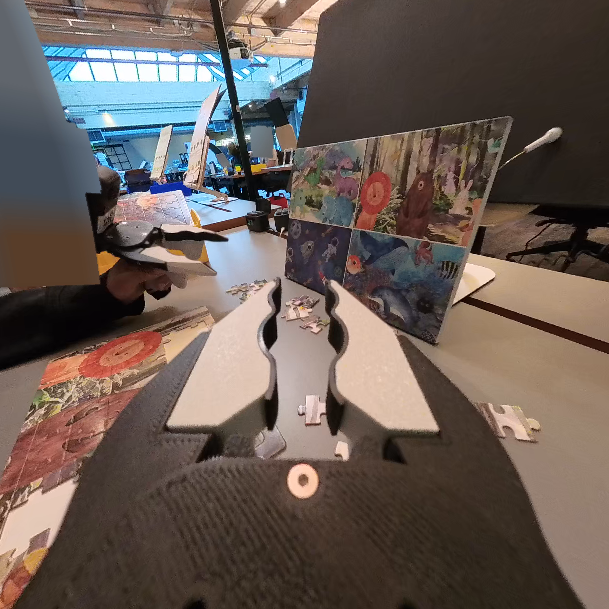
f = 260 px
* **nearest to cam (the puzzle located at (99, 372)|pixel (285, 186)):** the puzzle located at (99, 372)
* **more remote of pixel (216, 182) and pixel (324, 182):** pixel (216, 182)
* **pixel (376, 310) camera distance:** 35 centimetres
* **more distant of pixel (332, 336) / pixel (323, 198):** pixel (323, 198)
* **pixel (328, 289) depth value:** 13 centimetres
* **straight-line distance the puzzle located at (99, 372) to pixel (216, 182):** 528 centimetres
